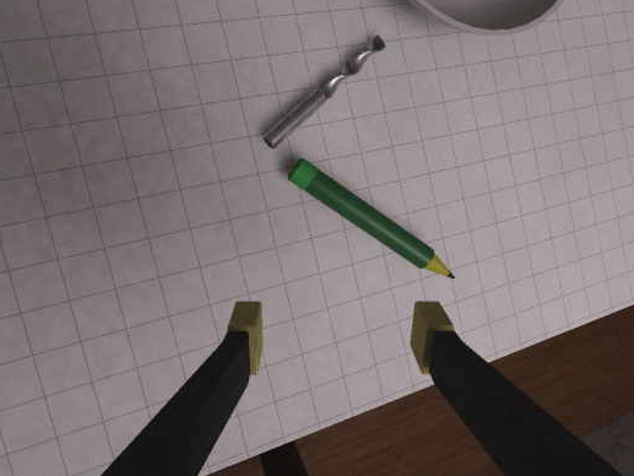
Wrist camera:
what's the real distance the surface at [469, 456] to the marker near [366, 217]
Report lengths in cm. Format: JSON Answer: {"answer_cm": 124.0}
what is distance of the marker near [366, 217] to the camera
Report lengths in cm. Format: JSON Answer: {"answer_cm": 21.1}
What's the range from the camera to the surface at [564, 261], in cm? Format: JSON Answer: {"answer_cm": 26.6}
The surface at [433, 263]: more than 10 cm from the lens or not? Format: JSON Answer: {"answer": true}
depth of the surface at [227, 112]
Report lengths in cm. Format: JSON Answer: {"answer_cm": 20.3}
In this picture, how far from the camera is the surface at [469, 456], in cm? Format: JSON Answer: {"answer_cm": 117.4}
